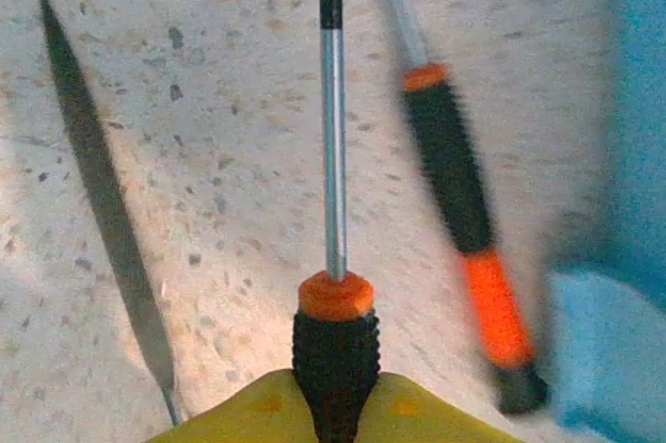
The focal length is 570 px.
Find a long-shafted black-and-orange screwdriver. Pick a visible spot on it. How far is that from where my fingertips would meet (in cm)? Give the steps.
Where the fingertips would meet: pixel (336, 411), depth ≈ 9.3 cm
Long-shafted black-and-orange screwdriver: pixel (439, 132), depth ≈ 12.9 cm
Ahead = object depth − fingertip depth = 12.9 − 9.3 = 3.6 cm
Right of the fingertips ≈ 2.4 cm
Down from the fingertips ≈ -5.0 cm
Total distance = √(ahead² + right² + down²) = √(3.6² + 2.4² + (-5.0)²) = 6.6 cm
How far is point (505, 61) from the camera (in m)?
0.137
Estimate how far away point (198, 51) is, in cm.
12.5
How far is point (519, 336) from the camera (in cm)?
14.5
